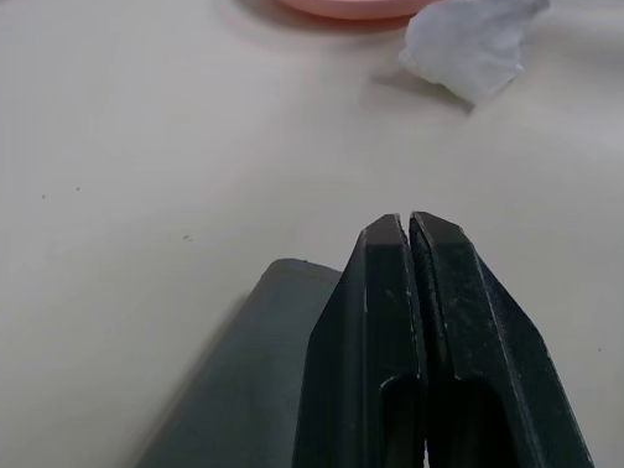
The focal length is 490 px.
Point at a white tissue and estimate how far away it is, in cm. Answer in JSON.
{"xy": [462, 41], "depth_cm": 27.0}
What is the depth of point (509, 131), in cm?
28.0
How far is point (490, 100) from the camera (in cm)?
29.8
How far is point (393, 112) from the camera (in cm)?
29.4
